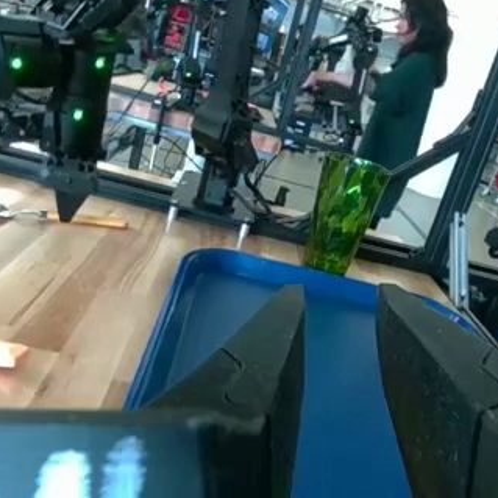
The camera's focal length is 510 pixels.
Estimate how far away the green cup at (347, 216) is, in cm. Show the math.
Actual size ≈ 7.5 cm
Edge pixels: (316, 207), (368, 223)
Apparent size = √((368 - 316)² + (223 - 207)²) = 54 px
Depth = focal length × actual size / apparent size = 510 × 7.5 / 54 = 70.8 cm
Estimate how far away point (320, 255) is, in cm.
71.0
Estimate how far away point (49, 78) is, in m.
0.49
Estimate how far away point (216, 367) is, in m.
0.07
